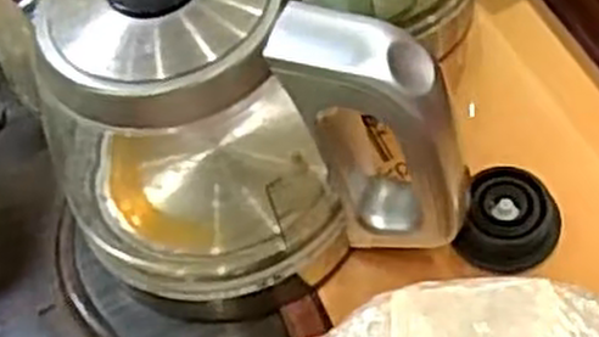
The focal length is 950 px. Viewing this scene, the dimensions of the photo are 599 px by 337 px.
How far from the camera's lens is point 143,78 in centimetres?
38.0

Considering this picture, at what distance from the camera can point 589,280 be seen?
17.25 inches

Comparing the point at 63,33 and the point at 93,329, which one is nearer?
the point at 63,33

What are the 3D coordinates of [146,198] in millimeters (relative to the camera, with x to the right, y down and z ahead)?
(-71, 14, 458)

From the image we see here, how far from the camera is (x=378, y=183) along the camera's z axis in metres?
0.44

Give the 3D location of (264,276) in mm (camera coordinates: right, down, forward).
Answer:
(-15, 49, 437)

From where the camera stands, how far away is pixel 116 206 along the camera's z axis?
1.490 ft

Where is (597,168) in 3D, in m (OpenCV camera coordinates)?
(0.151, 0.000, 0.468)

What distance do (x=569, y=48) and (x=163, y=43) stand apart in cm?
24.3

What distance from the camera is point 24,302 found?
1.562ft

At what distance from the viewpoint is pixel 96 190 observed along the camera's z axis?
1.505ft

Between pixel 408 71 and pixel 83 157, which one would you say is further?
pixel 83 157

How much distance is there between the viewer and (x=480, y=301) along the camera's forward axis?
337 millimetres

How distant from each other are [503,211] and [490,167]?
2.6 centimetres

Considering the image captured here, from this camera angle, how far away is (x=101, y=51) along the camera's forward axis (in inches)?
14.84

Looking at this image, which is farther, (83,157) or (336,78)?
(83,157)

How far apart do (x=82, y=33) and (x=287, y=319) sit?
6.32 inches

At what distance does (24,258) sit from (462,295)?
243 mm

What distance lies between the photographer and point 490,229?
444mm

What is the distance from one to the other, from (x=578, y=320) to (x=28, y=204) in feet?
0.96

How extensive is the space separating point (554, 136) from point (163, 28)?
0.714 feet
